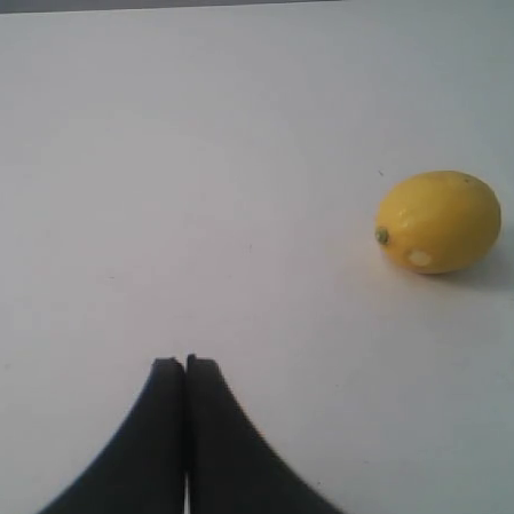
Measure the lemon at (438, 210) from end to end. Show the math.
True size ≈ 5.5 cm
Opposite edges: (438, 171), (438, 274)
Size in pixels = 274 - 171 = 103 px
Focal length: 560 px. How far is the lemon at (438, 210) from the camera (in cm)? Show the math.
Distance = focal length · true size / size in pixels = 560 · 5.5 / 103 = 29.9 cm
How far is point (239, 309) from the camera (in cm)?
30.5
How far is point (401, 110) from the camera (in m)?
0.46
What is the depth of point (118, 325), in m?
0.30
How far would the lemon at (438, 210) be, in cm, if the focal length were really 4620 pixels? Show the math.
Distance = focal length · true size / size in pixels = 4620 · 5.5 / 103 = 246.7 cm
